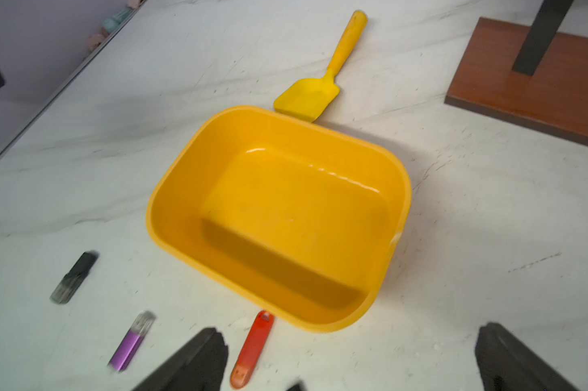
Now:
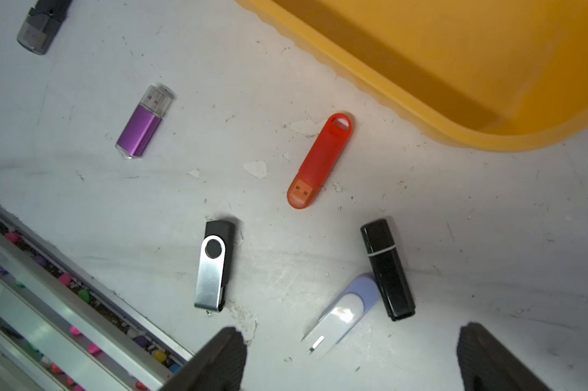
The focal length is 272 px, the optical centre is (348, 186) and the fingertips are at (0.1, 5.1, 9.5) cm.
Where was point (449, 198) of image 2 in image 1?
[340, 356]
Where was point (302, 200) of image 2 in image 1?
[241, 381]
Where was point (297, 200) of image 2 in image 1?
[237, 382]
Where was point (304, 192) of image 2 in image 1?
[242, 374]
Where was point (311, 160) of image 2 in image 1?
[246, 348]
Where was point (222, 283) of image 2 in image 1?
out of view
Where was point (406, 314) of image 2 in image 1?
out of view
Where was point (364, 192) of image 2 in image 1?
[284, 364]
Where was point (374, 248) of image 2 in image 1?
out of view
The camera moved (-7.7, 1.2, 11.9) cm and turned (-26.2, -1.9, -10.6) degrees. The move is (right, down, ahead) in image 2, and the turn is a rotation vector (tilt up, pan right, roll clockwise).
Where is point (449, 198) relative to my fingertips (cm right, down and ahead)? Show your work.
Match in image 1: (340, 356)
Lens distortion: small
Corrected for the turn = (340, 356) rotated by (26.2, 1.9, 10.6) degrees = (334, 211)
Parallax in x = 334 − 449 = -115 px
Pixels from centre = 334 − 348 = -14 px
Depth = (focal length × move right − pixels from centre × move ahead) / parallax = (272 × (-7.7) − (-14) × 11.9) / (-115) = (-2094.4 − (-166.6)) / (-115) = -1927.8 / (-115) = 16.8 cm
Right of the camera = (x − centre x) × depth / focal length = (449 − 348) × 16.8 / 272 = 6.2 cm
Down from the camera = (y − centre y) × depth / focal length = (198 − 186) × 16.8 / 272 = 0.7 cm
From the fingertips = (right, down, depth) − fingertips = (6.2, 0.7, 16.8) − (0.1, 5.1, 9.5) = (6.1, -4.4, 7.3) cm
Between the fingers? no
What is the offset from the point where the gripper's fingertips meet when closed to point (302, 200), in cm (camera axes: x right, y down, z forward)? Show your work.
Match in image 1: (241, 381)
Lens distortion: small
Corrected for the turn = (241, 381) rotated by (26.2, 1.9, 10.6) degrees = (250, 214)
Parallax in x = 250 − 302 = -52 px
Pixels from centre = 250 − 348 = -98 px
Depth = (focal length × move right − pixels from centre × move ahead) / parallax = (272 × (-7.7) − (-98) × 11.9) / (-52) = (-2094.4 − (-1166.2)) / (-52) = -928.2 / (-52) = 17.9 cm
Right of the camera = (x − centre x) × depth / focal length = (302 − 348) × 17.9 / 272 = -3.0 cm
Down from the camera = (y − centre y) × depth / focal length = (200 − 186) × 17.9 / 272 = 0.9 cm
From the fingertips = (right, down, depth) − fingertips = (-3.0, 0.9, 17.9) − (0.1, 5.1, 9.5) = (-3.1, -4.2, 8.4) cm
Between the fingers? no
